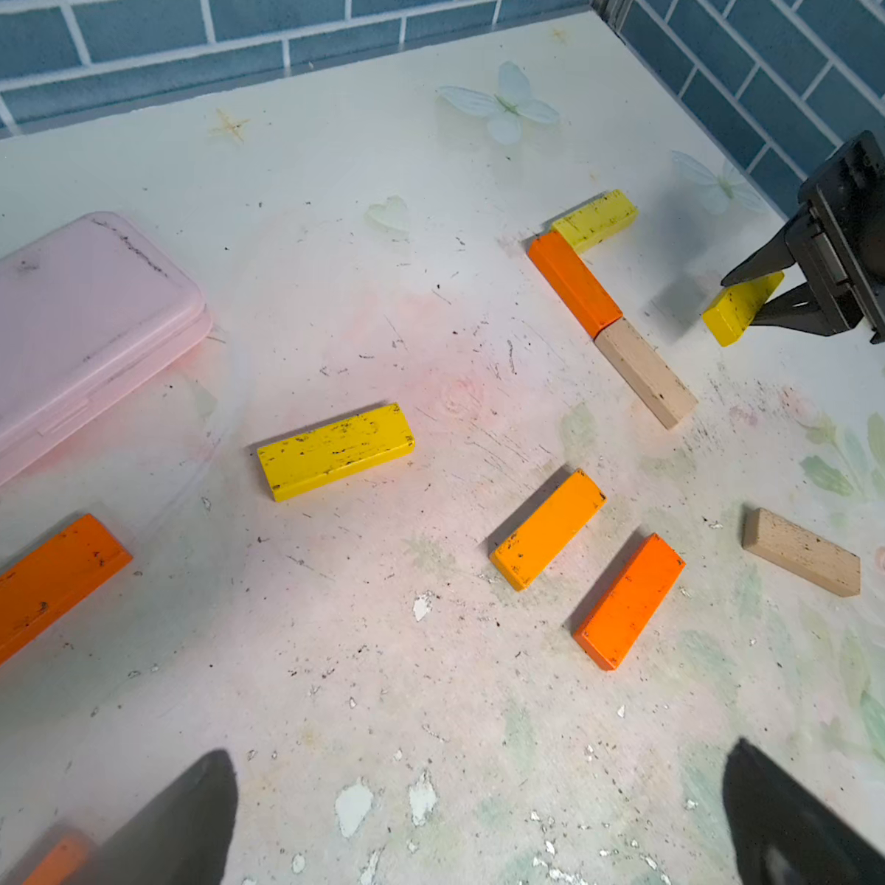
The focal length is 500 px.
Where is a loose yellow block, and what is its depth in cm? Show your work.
Position in the image: (335, 452)
Opposite edges: (261, 474), (408, 425)
Size in the image = √((408 − 261)² + (474 − 425)²) = 155 px
Physical size ≈ 8.9 cm
Distance from the camera = focal length × physical size ÷ size in the image = 500 × 8.9 ÷ 155 = 28.7 cm
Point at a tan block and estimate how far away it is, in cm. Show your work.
Position in the image: (644, 372)
Opposite edges: (607, 326), (684, 417)
Size in the image = √((684 − 607)² + (417 − 326)²) = 119 px
Physical size ≈ 8.7 cm
Distance from the camera = focal length × physical size ÷ size in the image = 500 × 8.7 ÷ 119 = 36.6 cm
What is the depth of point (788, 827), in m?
0.07
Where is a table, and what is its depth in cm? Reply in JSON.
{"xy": [324, 231], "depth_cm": 36.3}
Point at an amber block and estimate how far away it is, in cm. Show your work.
Position in the image: (546, 529)
Opposite edges: (504, 575), (596, 485)
Size in the image = √((596 − 504)² + (575 − 485)²) = 129 px
Physical size ≈ 8.6 cm
Distance from the camera = focal length × physical size ÷ size in the image = 500 × 8.6 ÷ 129 = 33.3 cm
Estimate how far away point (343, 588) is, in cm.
28.5
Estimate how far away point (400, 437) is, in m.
0.31
